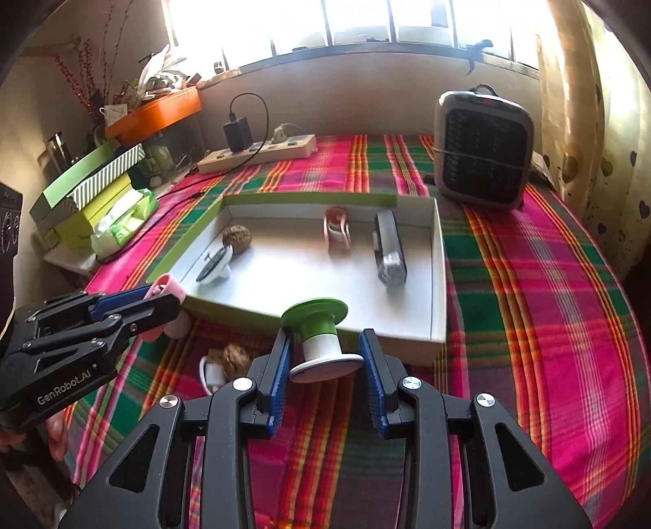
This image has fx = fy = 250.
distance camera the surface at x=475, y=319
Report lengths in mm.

159 mm

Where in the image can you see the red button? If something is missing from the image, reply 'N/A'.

N/A

